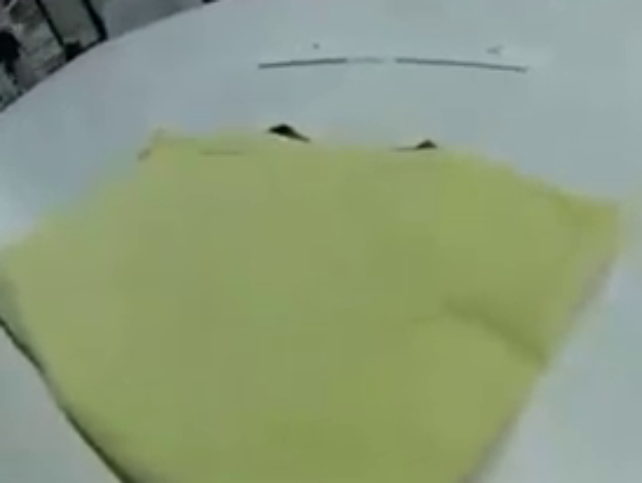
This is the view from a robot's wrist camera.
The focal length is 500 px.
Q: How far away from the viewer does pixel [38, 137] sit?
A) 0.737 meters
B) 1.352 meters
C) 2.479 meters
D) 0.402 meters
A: A)
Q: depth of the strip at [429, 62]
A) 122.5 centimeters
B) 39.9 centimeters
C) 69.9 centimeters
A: B)
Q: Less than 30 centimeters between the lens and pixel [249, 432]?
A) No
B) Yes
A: B)
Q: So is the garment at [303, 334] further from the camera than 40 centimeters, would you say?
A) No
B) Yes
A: A)
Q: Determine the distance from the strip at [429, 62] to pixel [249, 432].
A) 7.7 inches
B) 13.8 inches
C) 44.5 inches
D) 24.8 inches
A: B)
